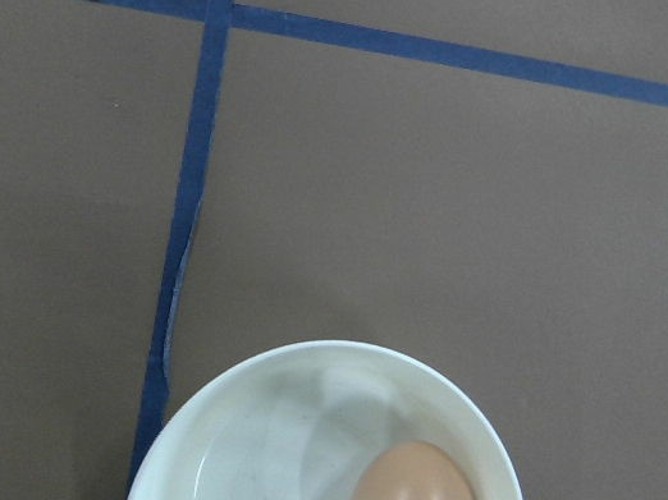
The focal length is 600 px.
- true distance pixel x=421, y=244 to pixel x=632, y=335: 9.5 cm
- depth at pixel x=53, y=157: 21.6 cm
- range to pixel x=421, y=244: 23.4 cm
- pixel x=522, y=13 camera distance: 25.2 cm
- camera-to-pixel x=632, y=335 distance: 24.5 cm
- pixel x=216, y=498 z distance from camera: 20.2 cm
